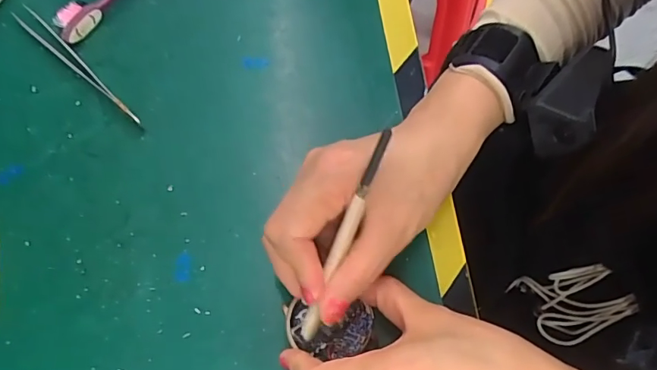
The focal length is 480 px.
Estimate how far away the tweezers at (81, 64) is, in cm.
30.6
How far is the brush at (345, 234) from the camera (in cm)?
22.2
